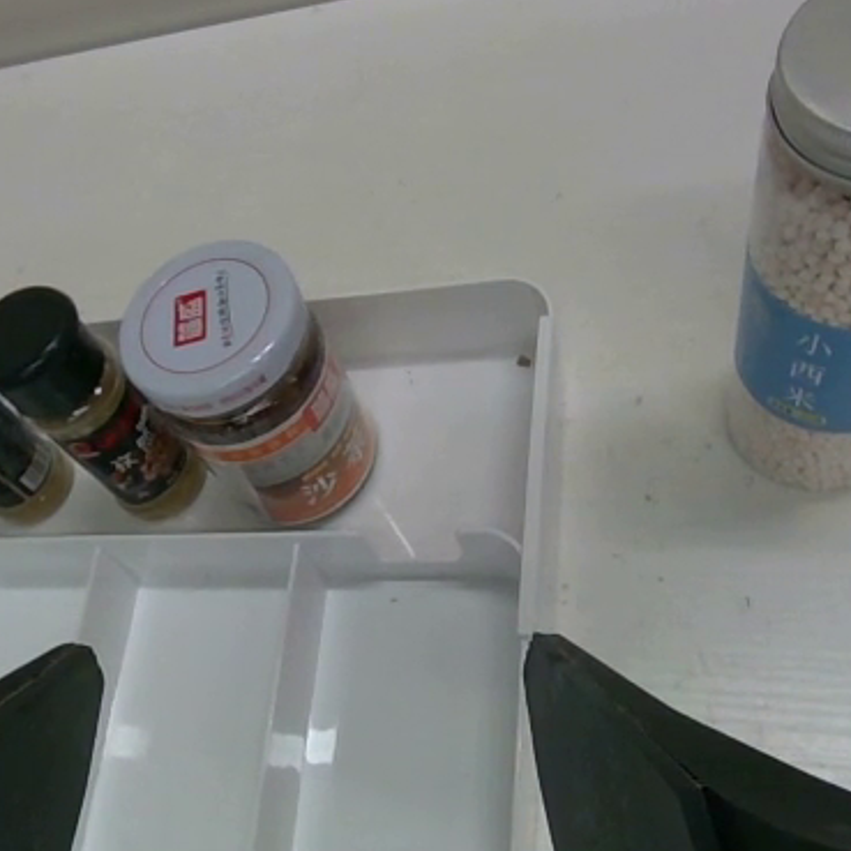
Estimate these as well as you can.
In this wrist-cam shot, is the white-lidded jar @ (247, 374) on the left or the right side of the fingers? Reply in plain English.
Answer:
The lateral correction needed for the white-lidded jar @ (247, 374) is to the left.
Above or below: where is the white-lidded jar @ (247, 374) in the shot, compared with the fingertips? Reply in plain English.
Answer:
In the shot, the white-lidded jar @ (247, 374) is above the fingertips.
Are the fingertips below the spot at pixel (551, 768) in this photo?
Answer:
No.
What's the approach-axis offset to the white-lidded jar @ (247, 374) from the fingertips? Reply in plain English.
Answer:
To be level with the white-lidded jar @ (247, 374), the gripper must still advance 13.4 cm.
